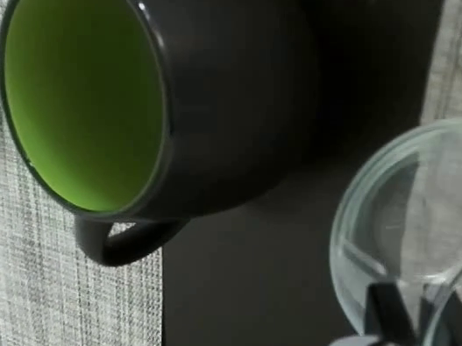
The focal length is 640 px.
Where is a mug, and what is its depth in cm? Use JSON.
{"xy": [199, 90], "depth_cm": 20.4}
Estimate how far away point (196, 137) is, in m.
0.21
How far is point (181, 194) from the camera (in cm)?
22.2
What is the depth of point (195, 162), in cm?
21.4
